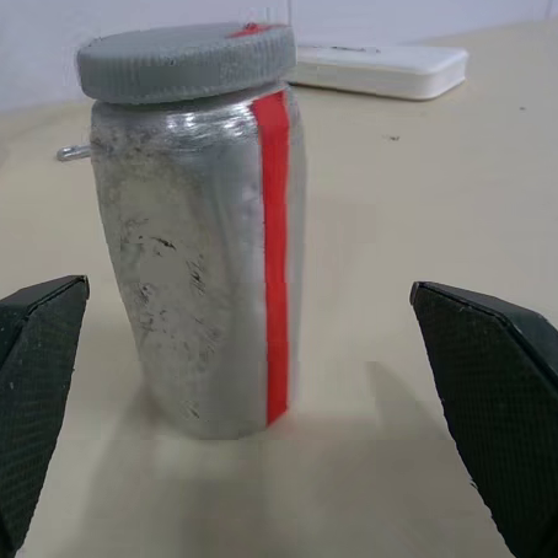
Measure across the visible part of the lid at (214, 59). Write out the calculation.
True size ~ 4.3 cm
Edge pixels: (79, 72), (293, 53)
Apparent size = sqrt((293 - 79)**2 + (72 - 53)**2) = 215 px
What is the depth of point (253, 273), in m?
0.106
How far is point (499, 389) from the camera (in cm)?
7.2
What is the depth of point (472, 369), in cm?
7.9
